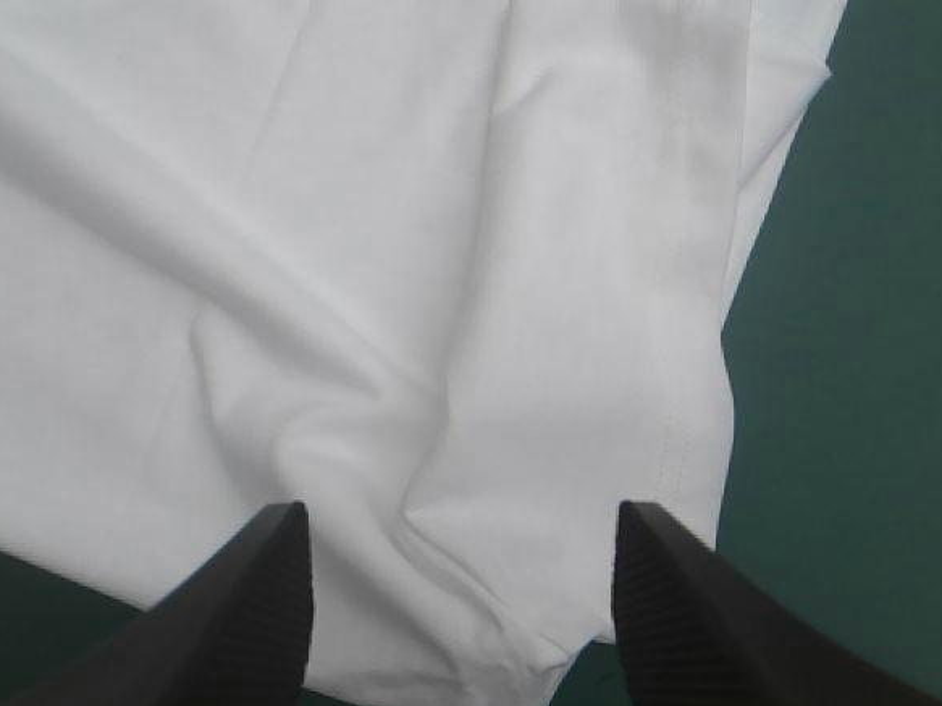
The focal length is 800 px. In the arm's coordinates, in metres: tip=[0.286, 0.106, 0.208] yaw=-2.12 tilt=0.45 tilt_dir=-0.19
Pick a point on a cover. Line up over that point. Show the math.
Cover: at (611, 323)
Where the gripper would land: (518, 475)
Gap right in the picture ≈ 0.028 m
Gap up in the picture ≈ 0.049 m
Picture right, in the arm's axes = (cos(yaw), sin(yaw)) = (cos(-2.12), sin(-2.12)) = (-0.522, -0.853)
Picture up, in the arm's axes = (-sin(yaw), cos(yaw)) = (0.853, -0.522)
Move = gap right * picture right + gap up * picture up = 0.028 * (-0.522, -0.853) + 0.049 * (0.853, -0.522) = (0.027, -0.049) m
Target = tip + move = (0.286, 0.106) + (0.027, -0.049) = (0.313, 0.057) m
Length of the move = sqrt(0.027^2 + (-0.049)^2) = 0.056 m
Lined up to begin with (within 0.02 m)? 0.056 >= 0.02, so no
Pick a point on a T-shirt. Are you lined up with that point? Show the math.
T-shirt: at (419, 291)
Where the gripper would land: (518, 475)
Gap right in the picture ≈ -0.034 m
Gap up in the picture ≈ 0.059 m
Picture right, in the arm's axes = (cos(yaw), sin(yaw)) = (cos(-2.12), sin(-2.12)) = (-0.522, -0.853)
Picture up, in the arm's axes = (-sin(yaw), cos(yaw)) = (0.853, -0.522)
Move = gap right * picture right + gap up * picture up = -0.034 * (-0.522, -0.853) + 0.059 * (0.853, -0.522) = (0.068, -0.002) m
Target = tip + move = (0.286, 0.106) + (0.068, -0.002) = (0.354, 0.104) m
Length of the move = sqrt(0.068^2 + (-0.002)^2) = 0.068 m
Lined up (within 0.02 m)? 0.068 >= 0.02, so no
